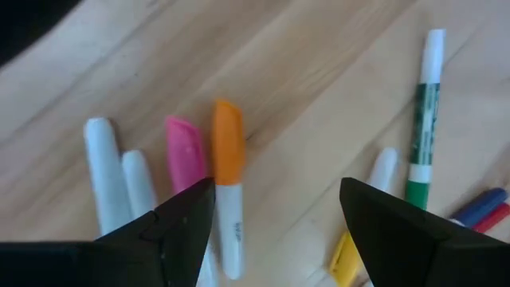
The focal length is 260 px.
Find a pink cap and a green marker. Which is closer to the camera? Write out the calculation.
Pink cap: at (186, 159), depth ≈ 11.0 cm
Green marker: at (427, 90), depth ≈ 14.8 cm
Depths: 11.0 < 14.8
Closer to the camera: pink cap
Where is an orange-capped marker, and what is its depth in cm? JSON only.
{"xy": [227, 123], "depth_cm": 11.3}
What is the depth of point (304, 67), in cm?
12.9
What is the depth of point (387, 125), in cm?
15.2
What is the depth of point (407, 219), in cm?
6.9
